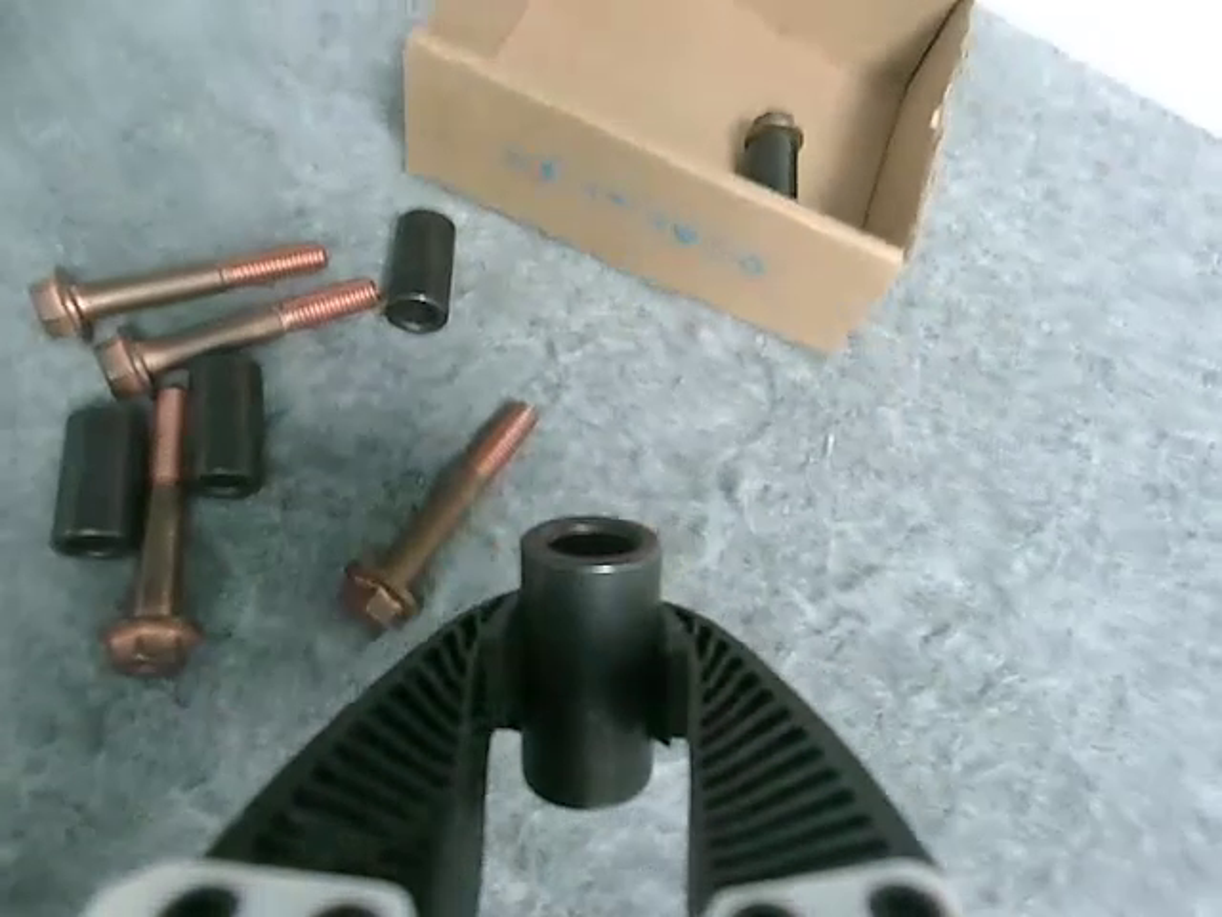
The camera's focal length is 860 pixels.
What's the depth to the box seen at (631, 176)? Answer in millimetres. 243 millimetres.
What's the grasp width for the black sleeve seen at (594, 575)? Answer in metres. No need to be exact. 0.02 metres.
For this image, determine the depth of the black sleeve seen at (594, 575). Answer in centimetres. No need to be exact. 11 centimetres.
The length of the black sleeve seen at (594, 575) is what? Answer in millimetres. 41 millimetres.
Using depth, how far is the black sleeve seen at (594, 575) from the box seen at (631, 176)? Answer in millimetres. 163 millimetres.
